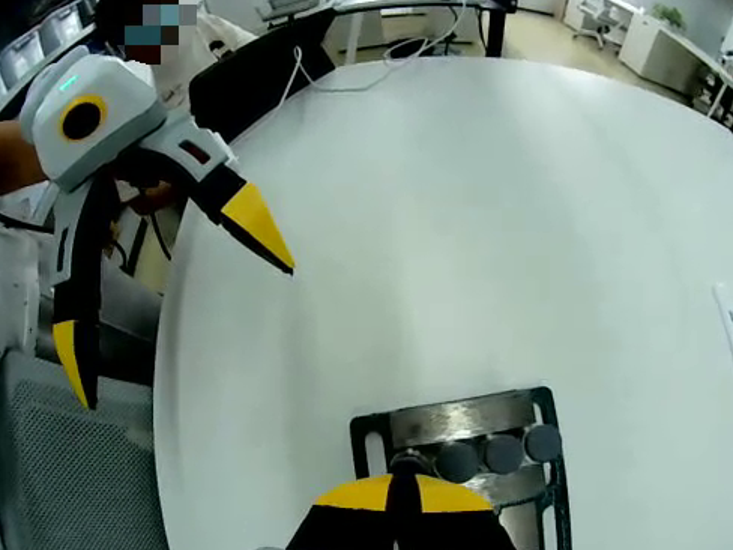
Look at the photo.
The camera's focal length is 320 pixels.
Looking at this photo, is pixel x=244, y=438 or pixel x=576, y=463 farther from where the picture was taken?
=> pixel x=244, y=438
What depth does the camera see pixel x=506, y=302 at? Answer in millimetres. A rough figure will do.
=> 224 millimetres
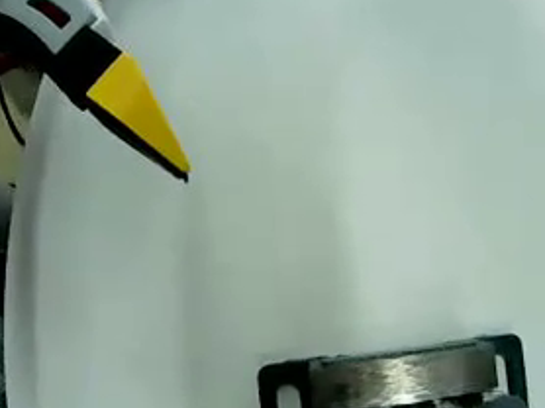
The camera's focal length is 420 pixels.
Looking at this photo, is pixel x=420, y=242 or pixel x=332, y=51 farther from where the picture was taken?
=> pixel x=332, y=51
What depth does the camera see pixel x=159, y=218 at? Answer in millimetres. A rough figure will do.
=> 247 millimetres
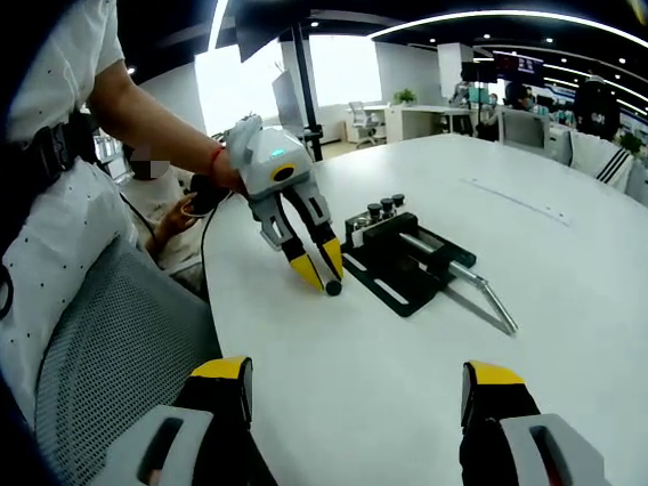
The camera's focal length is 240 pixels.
Looking at this photo, is pixel x=234, y=334 or pixel x=452, y=56 farther from where the picture was taken?
=> pixel x=452, y=56
What depth does the camera see pixel x=545, y=175 at? Answer in millimetres. A rough figure will do.
=> 500 millimetres
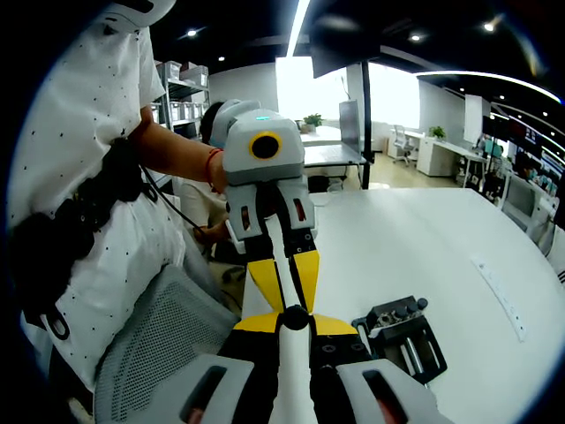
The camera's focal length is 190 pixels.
Looking at this photo, is pixel x=317, y=296 or pixel x=332, y=108 farther from where the picture was taken?
=> pixel x=332, y=108
What depth does the camera see pixel x=189, y=147 at? Answer in millimetres. A rough figure will do.
=> 257 millimetres
